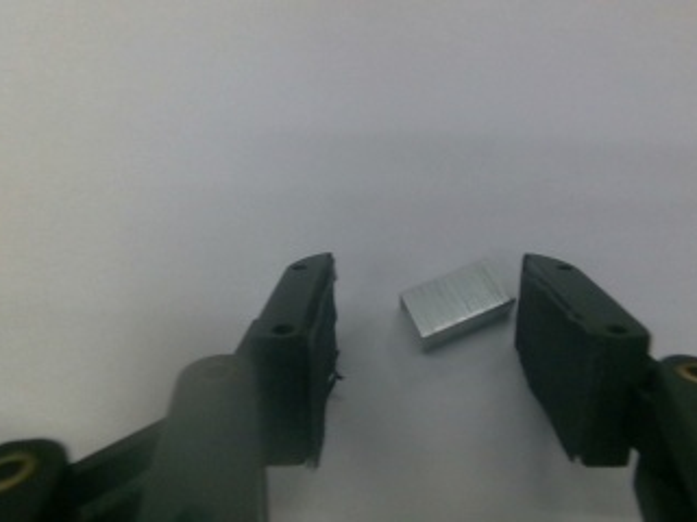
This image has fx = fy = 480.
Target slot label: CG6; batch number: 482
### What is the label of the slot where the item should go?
CG6

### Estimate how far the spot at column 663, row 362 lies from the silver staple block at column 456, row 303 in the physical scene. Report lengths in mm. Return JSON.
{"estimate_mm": 47}

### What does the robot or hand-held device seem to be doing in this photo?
It seems to be picking up or letting go of a small silver block with its gripper.

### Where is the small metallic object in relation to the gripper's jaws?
Between the two jaws

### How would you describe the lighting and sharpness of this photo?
The light is dim and the picture is rather soft and grainy.

